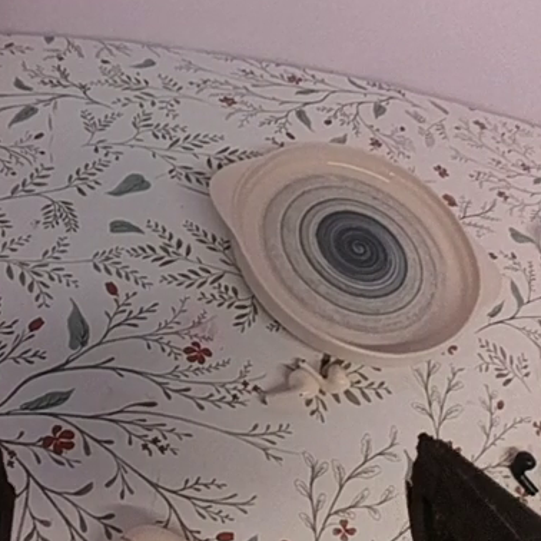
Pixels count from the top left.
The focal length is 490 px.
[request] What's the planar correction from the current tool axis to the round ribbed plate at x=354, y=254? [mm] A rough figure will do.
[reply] right by 99 and down by 70
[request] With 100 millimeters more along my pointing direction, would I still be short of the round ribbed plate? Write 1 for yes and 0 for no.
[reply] 1
